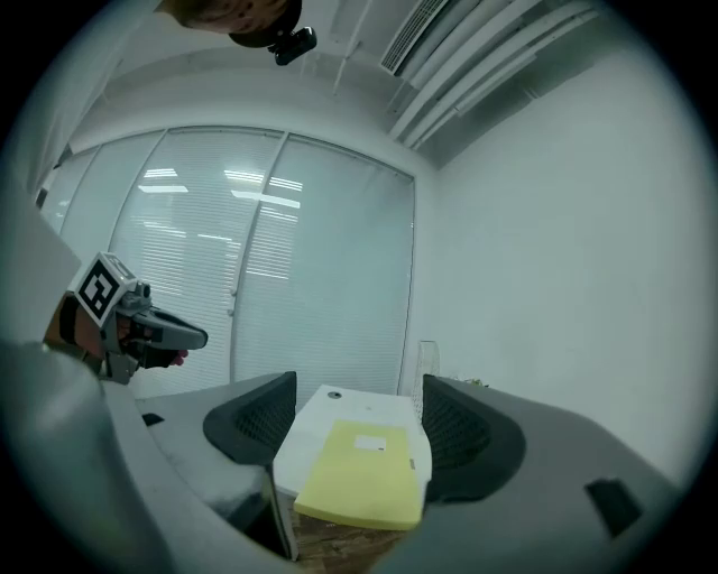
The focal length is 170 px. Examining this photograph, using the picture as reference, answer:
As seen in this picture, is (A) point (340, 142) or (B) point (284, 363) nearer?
(B) point (284, 363)

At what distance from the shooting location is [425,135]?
50.10 inches

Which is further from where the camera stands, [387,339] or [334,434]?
[387,339]

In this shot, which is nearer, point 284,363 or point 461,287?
point 284,363

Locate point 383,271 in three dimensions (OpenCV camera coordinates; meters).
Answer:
(0.172, -0.105, 1.189)

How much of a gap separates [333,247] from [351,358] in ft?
2.381

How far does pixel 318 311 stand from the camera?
0.992 m

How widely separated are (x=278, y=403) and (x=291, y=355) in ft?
3.188

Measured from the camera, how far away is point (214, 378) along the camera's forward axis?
710 mm

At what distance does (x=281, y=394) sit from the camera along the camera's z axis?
0.230 ft

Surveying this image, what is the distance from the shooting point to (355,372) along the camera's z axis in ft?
3.397

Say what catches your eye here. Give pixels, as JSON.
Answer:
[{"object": "folder", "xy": [365, 472]}]

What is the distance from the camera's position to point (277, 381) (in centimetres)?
7.3

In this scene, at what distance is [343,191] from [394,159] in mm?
704

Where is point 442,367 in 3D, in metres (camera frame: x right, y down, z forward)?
(0.614, 0.592, 1.102)

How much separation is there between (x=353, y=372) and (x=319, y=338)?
331mm

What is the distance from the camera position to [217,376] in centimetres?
71.7

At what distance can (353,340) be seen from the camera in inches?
41.62
